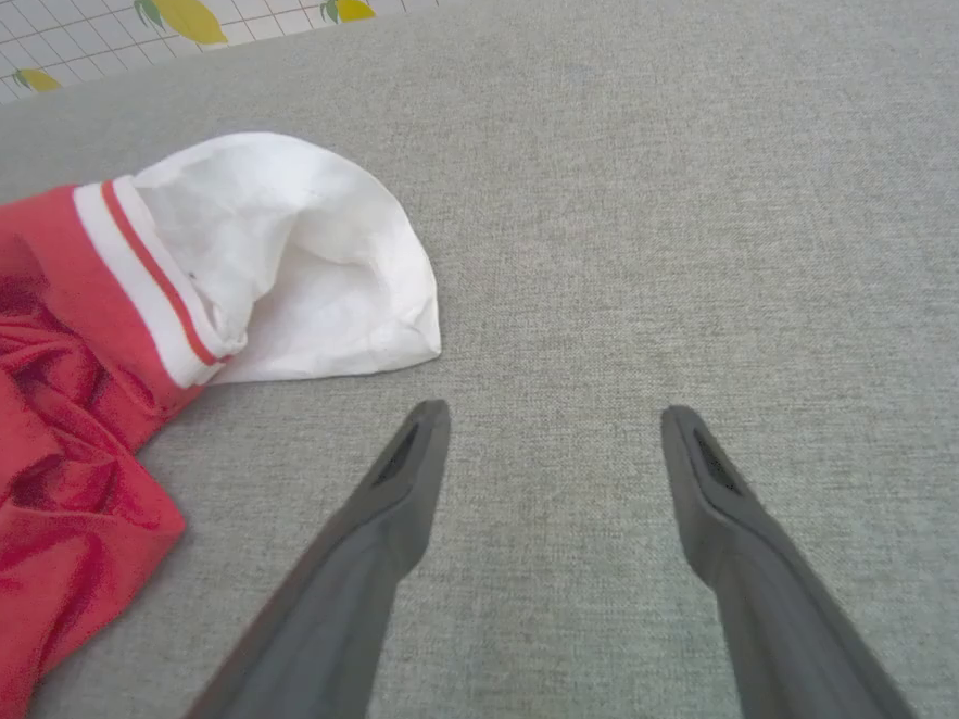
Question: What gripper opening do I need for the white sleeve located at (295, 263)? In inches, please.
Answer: Close to 2.5 in.

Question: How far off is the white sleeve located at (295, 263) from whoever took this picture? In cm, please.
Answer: The depth is 16.8 cm.

